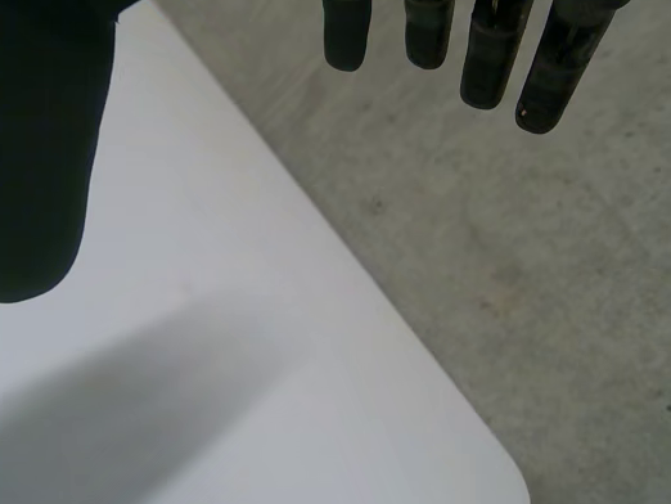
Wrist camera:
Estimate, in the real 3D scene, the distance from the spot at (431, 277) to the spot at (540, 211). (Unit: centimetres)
16.8 cm

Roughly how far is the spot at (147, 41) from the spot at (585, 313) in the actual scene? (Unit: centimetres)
68.7 cm

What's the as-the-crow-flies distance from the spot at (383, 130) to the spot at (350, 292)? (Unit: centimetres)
22.6 cm

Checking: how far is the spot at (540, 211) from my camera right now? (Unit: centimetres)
64.1 cm

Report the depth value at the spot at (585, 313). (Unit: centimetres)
64.7 cm

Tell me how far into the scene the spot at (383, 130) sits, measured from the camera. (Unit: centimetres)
69.4 cm

